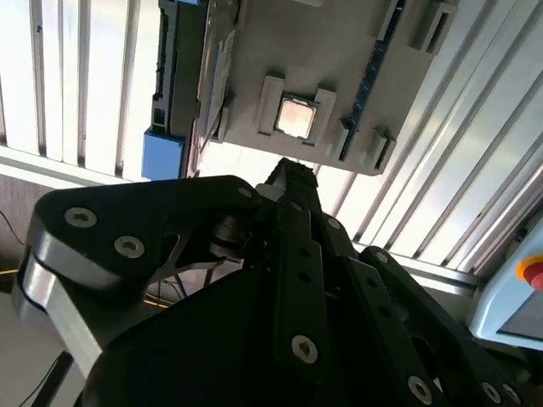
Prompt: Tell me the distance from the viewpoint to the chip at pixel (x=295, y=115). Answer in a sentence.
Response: Measured from the camera, the chip at pixel (x=295, y=115) is 0.311 m away.

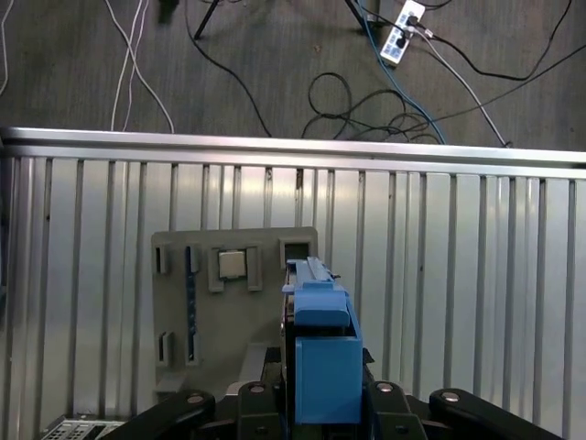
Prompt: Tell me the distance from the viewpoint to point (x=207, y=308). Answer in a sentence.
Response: Measured from the camera, point (x=207, y=308) is 0.451 m away.

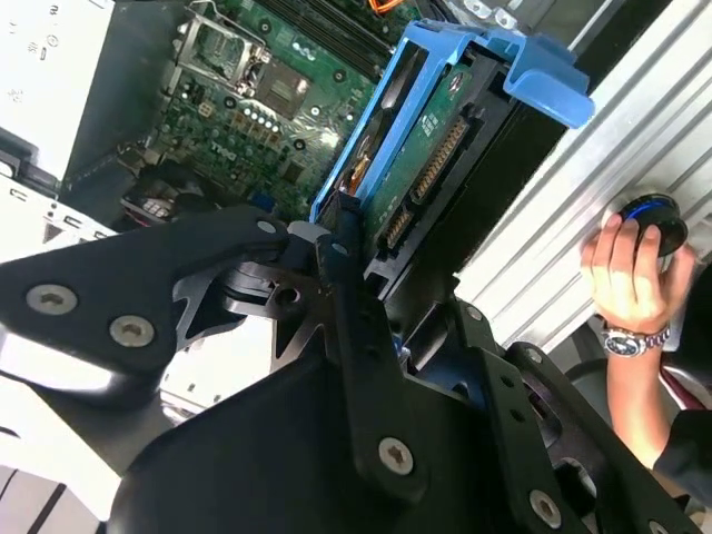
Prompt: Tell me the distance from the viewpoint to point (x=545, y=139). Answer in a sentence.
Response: Measured from the camera, point (x=545, y=139) is 0.105 m away.

